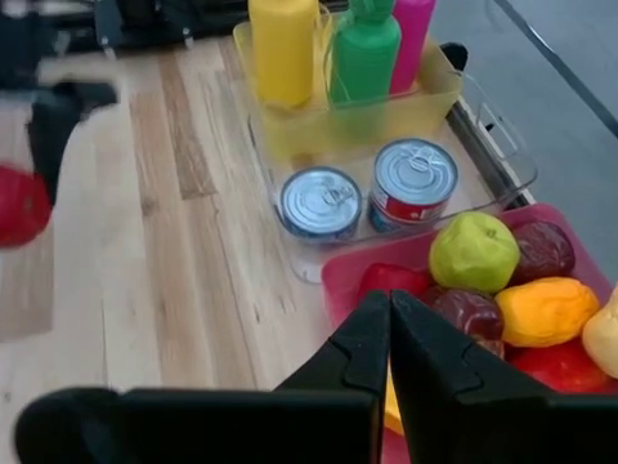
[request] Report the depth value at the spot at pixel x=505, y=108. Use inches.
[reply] 72 inches
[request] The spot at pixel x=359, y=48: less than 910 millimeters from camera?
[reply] yes
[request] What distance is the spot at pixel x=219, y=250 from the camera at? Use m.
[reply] 0.45 meters
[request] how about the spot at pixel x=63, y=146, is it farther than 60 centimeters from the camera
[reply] no
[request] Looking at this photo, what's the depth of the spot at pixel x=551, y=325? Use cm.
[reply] 32 centimeters
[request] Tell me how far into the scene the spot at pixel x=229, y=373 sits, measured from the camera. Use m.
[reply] 0.39 meters
